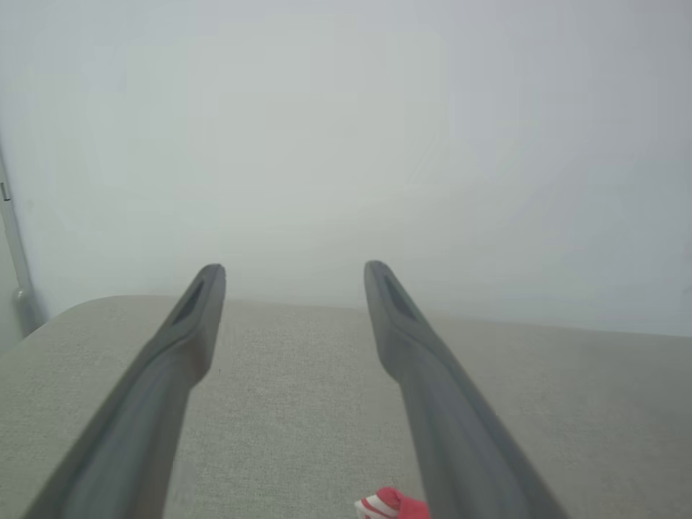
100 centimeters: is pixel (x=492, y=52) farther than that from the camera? No
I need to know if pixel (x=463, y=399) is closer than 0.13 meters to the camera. Yes
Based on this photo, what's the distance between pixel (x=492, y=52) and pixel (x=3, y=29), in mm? Approximately 839 millimeters.
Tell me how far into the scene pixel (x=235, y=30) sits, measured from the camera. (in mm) 548 millimeters, roughly.
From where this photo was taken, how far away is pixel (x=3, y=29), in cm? Maybe 51.6 centimeters.
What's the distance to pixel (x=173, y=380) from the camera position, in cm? Roughly 6.9 centimeters from the viewpoint.
